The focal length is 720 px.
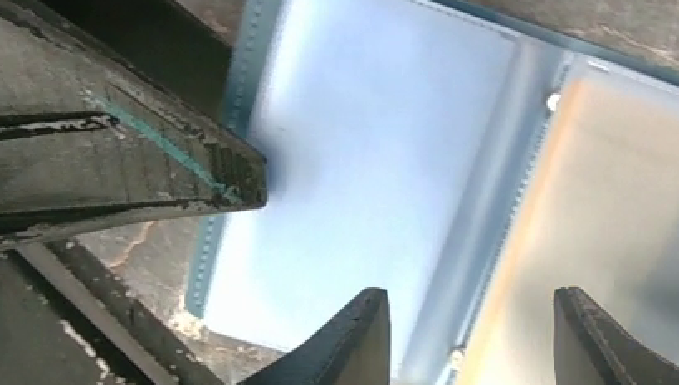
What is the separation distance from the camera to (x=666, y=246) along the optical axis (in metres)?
0.142

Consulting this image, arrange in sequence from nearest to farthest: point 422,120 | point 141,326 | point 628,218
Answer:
point 628,218 → point 422,120 → point 141,326

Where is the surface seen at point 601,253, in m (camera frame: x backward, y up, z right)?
(-0.152, -0.013, 0.058)

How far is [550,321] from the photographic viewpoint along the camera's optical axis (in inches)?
6.32

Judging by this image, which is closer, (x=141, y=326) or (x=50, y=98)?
(x=50, y=98)

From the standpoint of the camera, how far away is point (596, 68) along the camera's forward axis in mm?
155

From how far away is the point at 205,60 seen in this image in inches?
8.94

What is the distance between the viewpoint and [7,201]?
0.167 meters

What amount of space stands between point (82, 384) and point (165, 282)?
7.2 cm

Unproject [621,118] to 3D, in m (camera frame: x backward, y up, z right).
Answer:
(-0.149, 0.016, 0.061)

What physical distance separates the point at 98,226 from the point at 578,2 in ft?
0.399

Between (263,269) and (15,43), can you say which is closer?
(15,43)

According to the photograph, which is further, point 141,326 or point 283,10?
point 141,326

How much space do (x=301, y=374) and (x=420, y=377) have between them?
0.096 m

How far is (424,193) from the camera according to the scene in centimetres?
17.2

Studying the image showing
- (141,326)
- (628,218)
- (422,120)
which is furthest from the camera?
(141,326)

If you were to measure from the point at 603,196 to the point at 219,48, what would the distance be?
0.128 metres

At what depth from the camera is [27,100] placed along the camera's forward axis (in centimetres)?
15.9

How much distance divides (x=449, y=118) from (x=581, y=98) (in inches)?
1.23

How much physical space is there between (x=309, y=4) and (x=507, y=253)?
7.4 centimetres

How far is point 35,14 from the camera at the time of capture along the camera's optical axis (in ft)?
0.499

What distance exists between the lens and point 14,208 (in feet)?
0.550

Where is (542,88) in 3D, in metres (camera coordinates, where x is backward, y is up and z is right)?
(-0.165, 0.025, 0.048)
